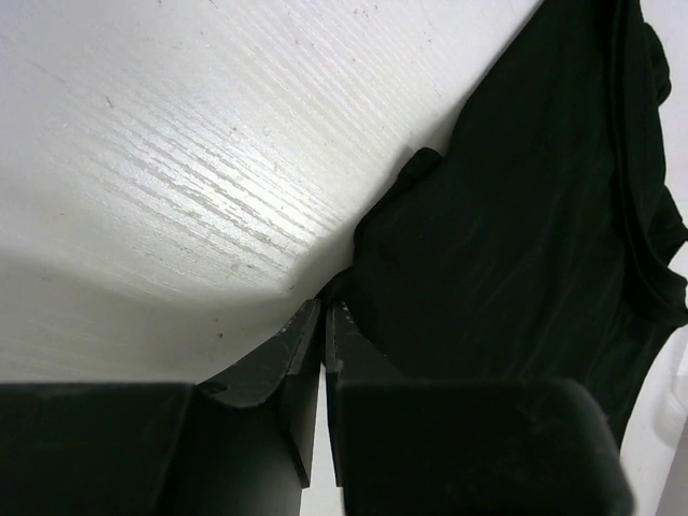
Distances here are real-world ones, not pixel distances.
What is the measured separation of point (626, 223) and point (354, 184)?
0.228 m

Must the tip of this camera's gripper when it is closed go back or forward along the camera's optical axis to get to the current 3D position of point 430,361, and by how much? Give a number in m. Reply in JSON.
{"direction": "forward", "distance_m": 0.045}

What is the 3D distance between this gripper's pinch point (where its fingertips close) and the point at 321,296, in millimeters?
6

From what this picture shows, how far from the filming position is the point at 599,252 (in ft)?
0.910

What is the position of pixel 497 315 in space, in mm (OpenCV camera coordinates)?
(85, 27, 220)

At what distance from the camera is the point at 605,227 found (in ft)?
0.904

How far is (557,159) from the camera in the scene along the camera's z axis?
22.7cm

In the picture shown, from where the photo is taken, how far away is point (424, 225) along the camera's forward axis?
0.176 m

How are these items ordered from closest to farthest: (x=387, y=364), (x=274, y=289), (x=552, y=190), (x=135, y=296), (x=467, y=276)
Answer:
(x=387, y=364) < (x=135, y=296) < (x=274, y=289) < (x=467, y=276) < (x=552, y=190)

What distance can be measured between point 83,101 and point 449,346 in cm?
17.3

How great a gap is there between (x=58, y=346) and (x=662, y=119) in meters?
0.432

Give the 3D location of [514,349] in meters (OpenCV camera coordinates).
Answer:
(0.101, 0.048, 0.235)

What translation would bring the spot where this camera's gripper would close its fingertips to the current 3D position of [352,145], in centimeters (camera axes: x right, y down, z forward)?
(1.1, -5.9, 0.2)

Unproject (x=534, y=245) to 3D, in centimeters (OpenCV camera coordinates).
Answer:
(10.9, -1.0, 22.9)

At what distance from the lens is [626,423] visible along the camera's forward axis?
0.398 metres

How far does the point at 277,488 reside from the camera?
7.0 cm

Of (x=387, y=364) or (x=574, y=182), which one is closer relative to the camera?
(x=387, y=364)

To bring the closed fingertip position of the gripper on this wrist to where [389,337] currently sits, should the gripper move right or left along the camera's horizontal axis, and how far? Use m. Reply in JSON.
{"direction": "right", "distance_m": 0.027}

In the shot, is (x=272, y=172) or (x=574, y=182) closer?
(x=272, y=172)

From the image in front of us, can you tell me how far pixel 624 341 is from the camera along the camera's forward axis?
348 mm

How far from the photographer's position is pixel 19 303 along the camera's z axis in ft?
0.327

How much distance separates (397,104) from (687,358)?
60.4cm

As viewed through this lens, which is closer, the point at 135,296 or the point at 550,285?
the point at 135,296

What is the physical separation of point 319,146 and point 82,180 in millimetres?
73

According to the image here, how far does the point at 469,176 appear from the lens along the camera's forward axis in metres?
0.188

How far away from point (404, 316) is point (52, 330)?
0.413 ft

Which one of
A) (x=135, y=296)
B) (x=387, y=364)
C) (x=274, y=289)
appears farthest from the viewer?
(x=274, y=289)
